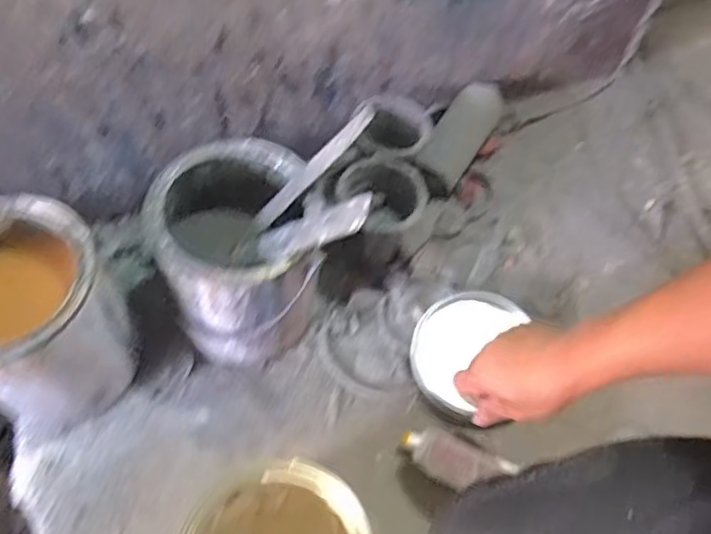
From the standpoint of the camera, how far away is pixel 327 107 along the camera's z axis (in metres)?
0.809

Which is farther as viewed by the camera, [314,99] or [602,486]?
[314,99]

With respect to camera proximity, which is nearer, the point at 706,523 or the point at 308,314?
the point at 706,523

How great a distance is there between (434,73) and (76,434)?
61.5 centimetres

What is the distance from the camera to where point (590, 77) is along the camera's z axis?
1.044m

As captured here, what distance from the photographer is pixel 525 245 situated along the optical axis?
0.868 meters

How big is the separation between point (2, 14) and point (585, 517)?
1.923 ft

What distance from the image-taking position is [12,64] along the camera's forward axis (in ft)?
1.921

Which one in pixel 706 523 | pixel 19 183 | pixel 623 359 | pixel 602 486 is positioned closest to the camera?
pixel 706 523

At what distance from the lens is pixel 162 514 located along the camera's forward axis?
2.167ft

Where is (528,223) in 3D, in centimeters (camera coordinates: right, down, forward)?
(23.7, -6.0, 88.0)

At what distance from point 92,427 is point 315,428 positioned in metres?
0.244

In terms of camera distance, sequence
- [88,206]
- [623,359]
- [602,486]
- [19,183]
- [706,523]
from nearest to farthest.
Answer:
[706,523], [602,486], [623,359], [19,183], [88,206]

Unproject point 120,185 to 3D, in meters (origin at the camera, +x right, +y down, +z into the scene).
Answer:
(-0.284, -0.098, 0.775)

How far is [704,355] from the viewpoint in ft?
1.465

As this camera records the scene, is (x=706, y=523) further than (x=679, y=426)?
No

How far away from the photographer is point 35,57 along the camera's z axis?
591 mm

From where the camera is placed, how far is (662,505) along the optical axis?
0.368 metres

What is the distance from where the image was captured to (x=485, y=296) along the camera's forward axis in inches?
30.70

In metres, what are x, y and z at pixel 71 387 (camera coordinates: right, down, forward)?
(-0.273, 0.116, 0.616)

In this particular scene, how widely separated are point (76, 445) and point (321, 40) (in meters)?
0.518

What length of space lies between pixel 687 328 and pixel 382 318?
38.1cm

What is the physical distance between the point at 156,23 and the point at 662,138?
77.4cm
